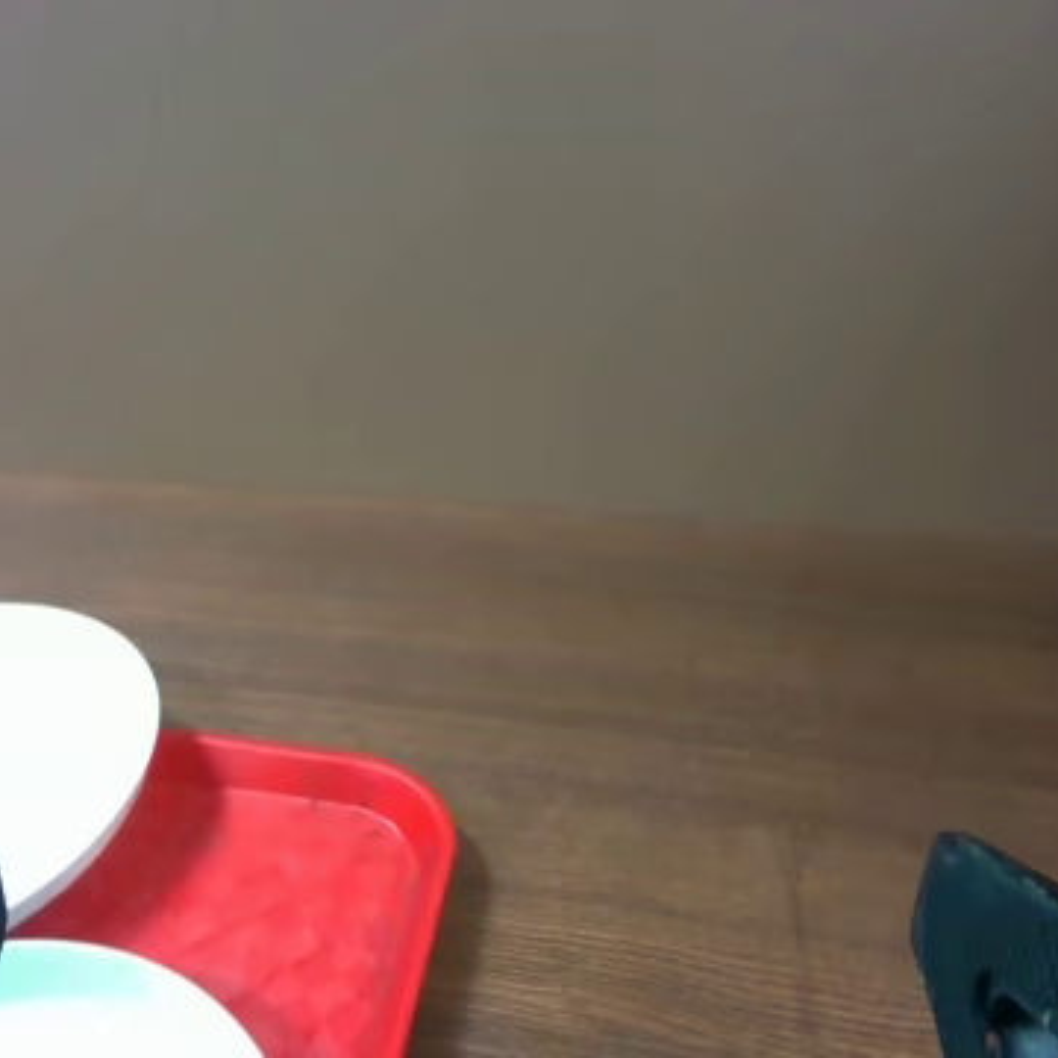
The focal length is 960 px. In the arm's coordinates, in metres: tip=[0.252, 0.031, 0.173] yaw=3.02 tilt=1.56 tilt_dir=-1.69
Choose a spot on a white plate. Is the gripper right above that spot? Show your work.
White plate: at (1, 745)
Spot straight below the gripper: below the picture
Gap right in the picture ≈ -0.186 m
Gap up in the picture ≈ 0.238 m
Picture right, in the arm's axes = (cos(yaw), sin(yaw)) = (cos(3.02), sin(3.02)) = (-0.993, 0.121)
Picture up, in the arm's axes = (-sin(yaw), cos(yaw)) = (-0.121, -0.993)
Move = gap right * picture right + gap up * picture up = -0.186 * (-0.993, 0.121) + 0.238 * (-0.121, -0.993) = (0.156, -0.259) m
New position = tip + move = (0.252, 0.031) + (0.156, -0.259) = (0.408, -0.228) m
Distance to move = sqrt(0.156^2 + (-0.259)^2) = 0.302 m
Lined up (within 0.02 m)? 0.302 >= 0.02, so no
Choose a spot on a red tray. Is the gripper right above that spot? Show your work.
Red tray: at (268, 877)
Spot straight below the gripper: below the picture
Gap right in the picture ≈ -0.066 m
Gap up in the picture ≈ 0.178 m
Picture right, in the arm's axes = (cos(yaw), sin(yaw)) = (cos(3.02), sin(3.02)) = (-0.993, 0.121)
Picture up, in the arm's axes = (-sin(yaw), cos(yaw)) = (-0.121, -0.993)
Move = gap right * picture right + gap up * picture up = -0.066 * (-0.993, 0.121) + 0.178 * (-0.121, -0.993) = (0.044, -0.185) m
New position = tip + move = (0.252, 0.031) + (0.044, -0.185) = (0.296, -0.154) m
Distance to move = sqrt(0.044^2 + (-0.185)^2) = 0.190 m
Lined up (within 0.02 m)? 0.190 >= 0.02, so no
